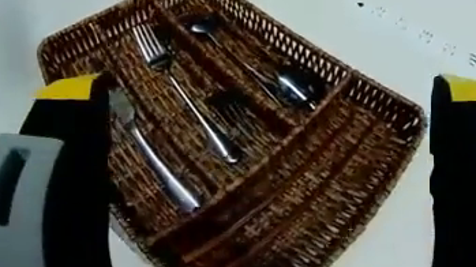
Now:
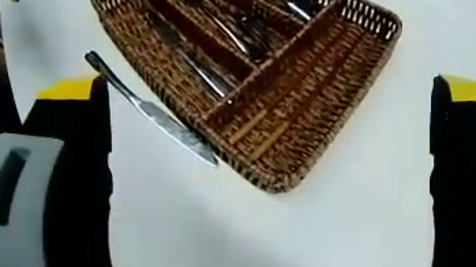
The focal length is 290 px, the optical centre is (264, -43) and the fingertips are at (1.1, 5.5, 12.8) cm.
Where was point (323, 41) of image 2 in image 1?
[321, 135]
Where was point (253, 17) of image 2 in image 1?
[231, 94]
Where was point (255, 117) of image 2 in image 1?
[222, 233]
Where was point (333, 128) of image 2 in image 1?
[325, 260]
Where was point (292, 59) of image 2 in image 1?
[277, 162]
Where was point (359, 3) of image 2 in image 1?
[372, 89]
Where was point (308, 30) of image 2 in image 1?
[302, 131]
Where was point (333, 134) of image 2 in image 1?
out of view
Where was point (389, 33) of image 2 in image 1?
[408, 125]
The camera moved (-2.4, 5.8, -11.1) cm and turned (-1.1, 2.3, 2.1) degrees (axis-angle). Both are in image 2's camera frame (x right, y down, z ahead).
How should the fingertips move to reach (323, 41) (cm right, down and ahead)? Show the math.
In image 1: (321, 135)
Lens distortion: too large to triangulate
Estimated depth ≈ 35.6 cm
Right of the camera ≈ 7.6 cm
Down from the camera ≈ 10.8 cm
Offset = (right, down, depth) - fingertips = (7.6, 10.8, 35.6) - (1.1, 5.5, 12.8) = (6.5, 5.3, 22.8) cm
Between the fingers? no
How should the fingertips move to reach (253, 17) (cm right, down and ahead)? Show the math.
In image 1: (231, 94)
Lens distortion: too large to triangulate
Estimated depth ≈ 38.6 cm
Right of the camera ≈ -1.6 cm
Down from the camera ≈ 8.1 cm
Offset = (right, down, depth) - fingertips = (-1.6, 8.1, 38.6) - (1.1, 5.5, 12.8) = (-2.7, 2.6, 25.8) cm
Between the fingers? no
